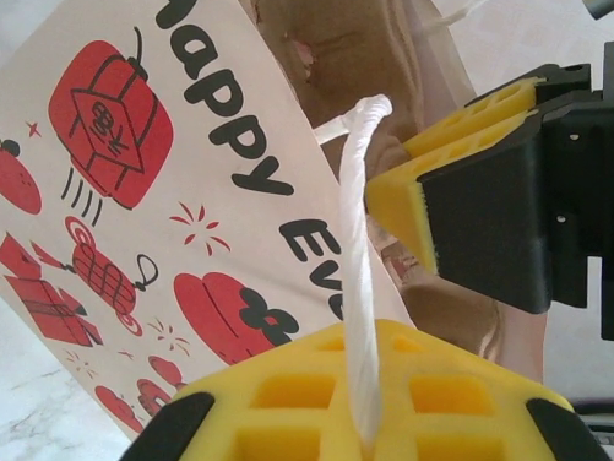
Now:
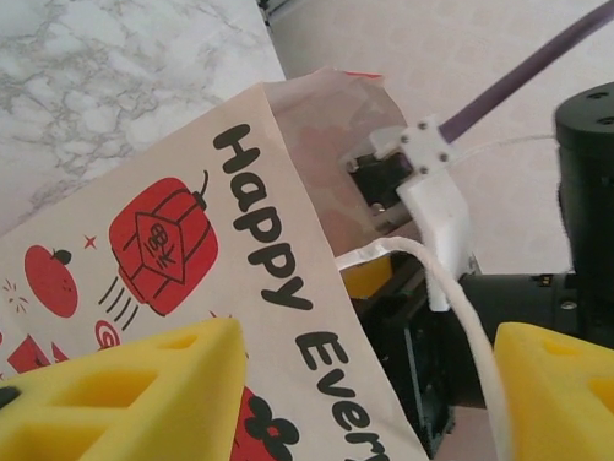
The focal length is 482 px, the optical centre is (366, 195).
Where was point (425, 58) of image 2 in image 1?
out of view
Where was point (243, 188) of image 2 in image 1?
moved
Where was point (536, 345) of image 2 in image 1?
on the gripper
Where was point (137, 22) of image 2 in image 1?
out of view
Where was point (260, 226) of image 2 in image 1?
moved
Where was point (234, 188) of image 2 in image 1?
moved
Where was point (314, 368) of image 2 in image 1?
moved
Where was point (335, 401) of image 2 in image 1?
moved
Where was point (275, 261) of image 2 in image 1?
moved
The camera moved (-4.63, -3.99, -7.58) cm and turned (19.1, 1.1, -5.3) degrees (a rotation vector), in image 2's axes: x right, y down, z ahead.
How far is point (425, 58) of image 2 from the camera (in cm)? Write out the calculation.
Match in image 1: out of view, so can't triangulate
Depth ≈ 65.7 cm
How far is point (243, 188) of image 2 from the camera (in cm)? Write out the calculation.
Match in image 1: it moved, so can't triangulate
Depth ≈ 16.6 cm
